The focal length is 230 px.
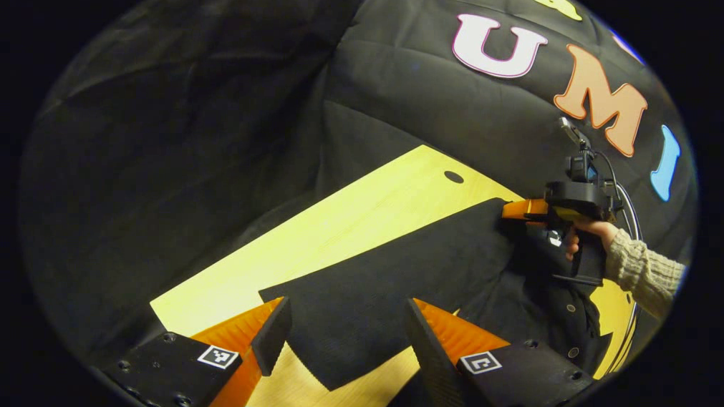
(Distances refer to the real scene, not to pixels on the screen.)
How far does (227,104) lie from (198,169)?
0.668 feet

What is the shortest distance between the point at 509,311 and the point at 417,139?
0.656 m

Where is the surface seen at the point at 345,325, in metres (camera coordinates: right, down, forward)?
(-0.014, 0.122, 0.173)

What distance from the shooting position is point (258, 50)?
1.369 feet

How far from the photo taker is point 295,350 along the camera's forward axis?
14.4cm

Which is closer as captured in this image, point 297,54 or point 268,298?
point 268,298

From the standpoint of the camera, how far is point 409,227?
0.307m

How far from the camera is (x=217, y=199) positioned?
0.579 metres

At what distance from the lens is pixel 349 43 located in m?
0.672

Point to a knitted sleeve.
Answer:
(641, 272)

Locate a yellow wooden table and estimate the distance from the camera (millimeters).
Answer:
(340, 229), 278 millimeters

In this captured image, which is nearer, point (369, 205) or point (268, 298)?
point (268, 298)

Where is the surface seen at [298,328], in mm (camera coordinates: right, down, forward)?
(-53, 122, 161)

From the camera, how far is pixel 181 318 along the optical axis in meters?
0.132

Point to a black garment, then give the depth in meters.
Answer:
(389, 286), 0.218 meters

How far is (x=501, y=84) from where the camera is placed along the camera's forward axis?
48.8 centimetres

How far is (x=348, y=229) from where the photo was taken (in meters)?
0.280

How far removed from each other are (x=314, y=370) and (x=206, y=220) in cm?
62.2

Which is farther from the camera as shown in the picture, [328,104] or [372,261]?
[328,104]

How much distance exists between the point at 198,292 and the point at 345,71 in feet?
2.927
